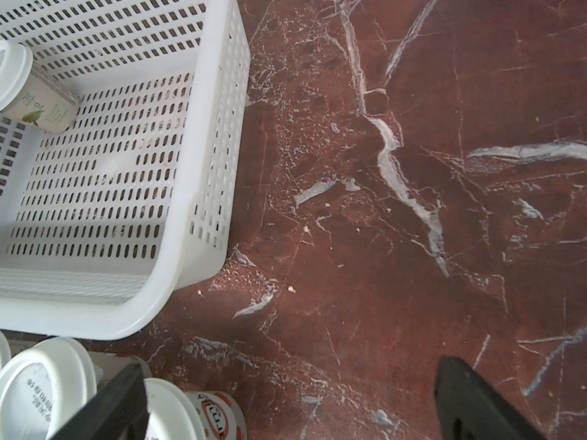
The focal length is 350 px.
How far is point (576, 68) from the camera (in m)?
0.22
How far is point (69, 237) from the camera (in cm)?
33.1
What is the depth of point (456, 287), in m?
0.21
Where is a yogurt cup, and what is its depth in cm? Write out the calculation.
Position in the image: (7, 86)
Opposite edges: (13, 119), (32, 52)
Span in pixels = sqrt((32 - 13)^2 + (119 - 52)^2) = 70 px
Physical span: about 6.4 cm
Distance = focal length * physical span / span in pixels = 350 * 6.4 / 70 = 32.0 cm
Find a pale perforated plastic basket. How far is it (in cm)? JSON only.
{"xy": [7, 227], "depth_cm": 37.1}
